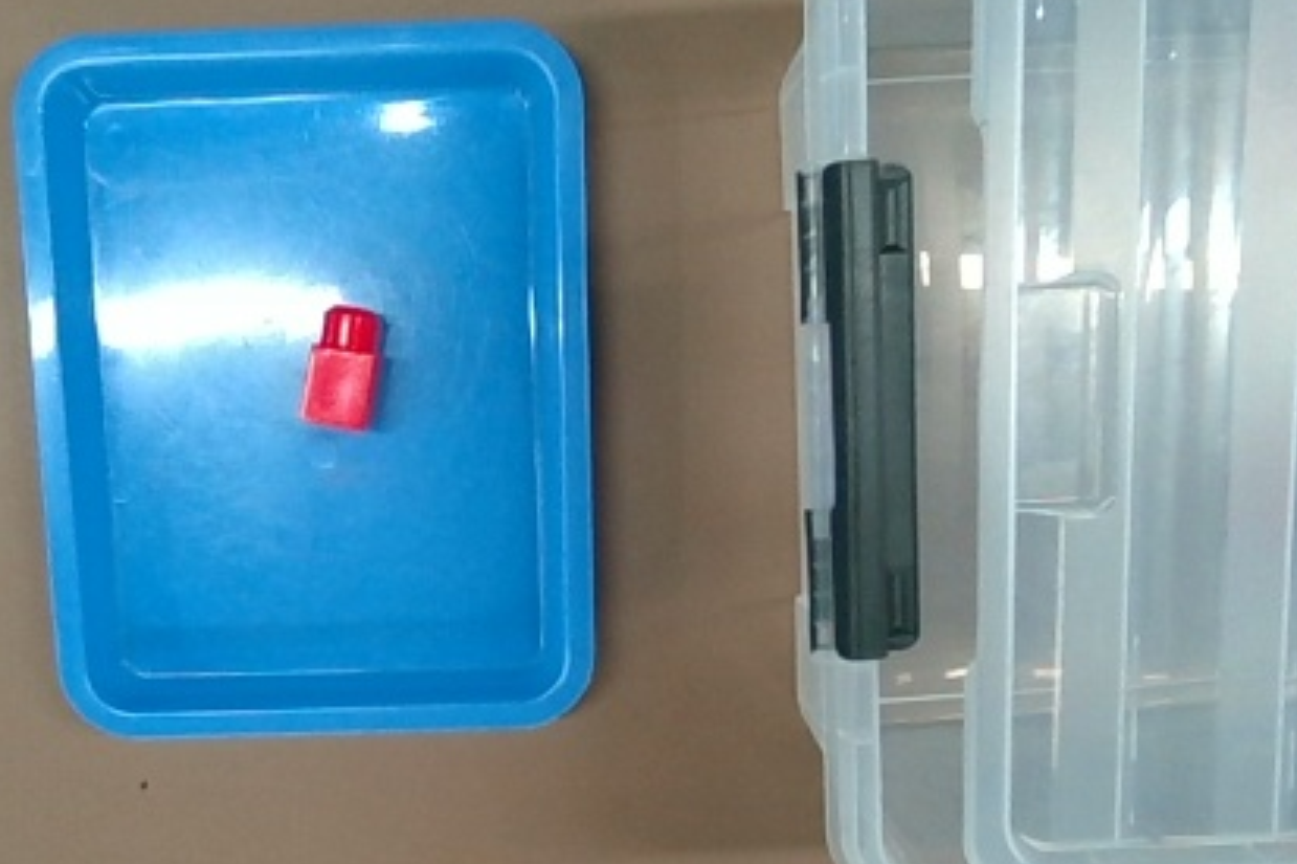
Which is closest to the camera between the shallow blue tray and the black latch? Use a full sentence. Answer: Between the shallow blue tray and the black latch, the lens is nearest to the black latch.
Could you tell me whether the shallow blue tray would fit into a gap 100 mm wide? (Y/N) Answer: N
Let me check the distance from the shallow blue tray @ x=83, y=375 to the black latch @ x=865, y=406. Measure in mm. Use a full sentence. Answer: The distance from the shallow blue tray to the black latch is 373 mm.
